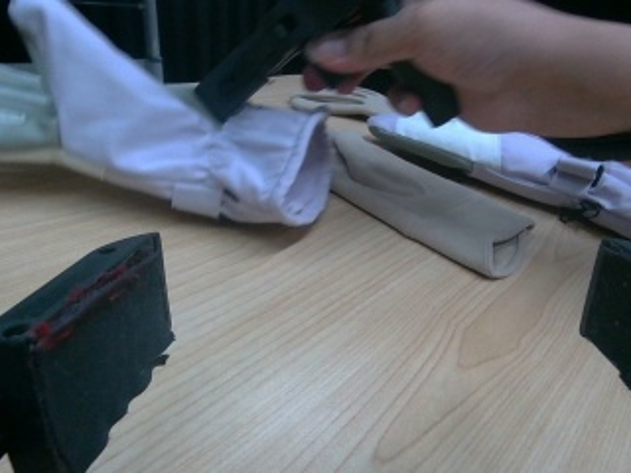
Estimate how far from the lens the point at (318, 182) is.
[A] 264 millimetres [B] 133 millimetres
Answer: A
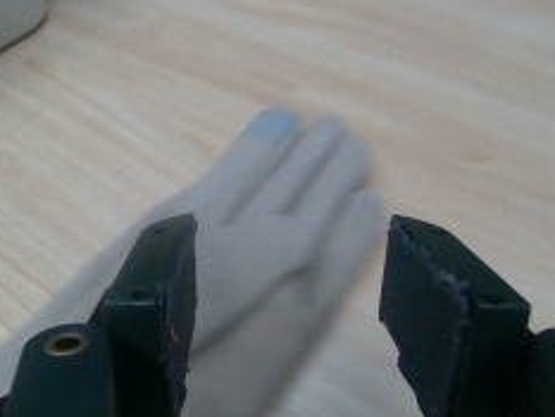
Estimate how far from the lens the point at (146, 408) is.
[A] 125 millimetres [B] 75 millimetres [C] 208 millimetres [D] 347 millimetres
Answer: B
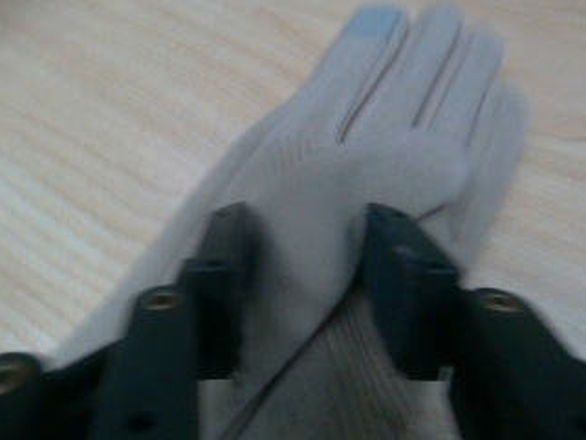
Estimate how far from the lens the point at (248, 418) is.
[A] 39 millimetres [B] 84 millimetres
Answer: B
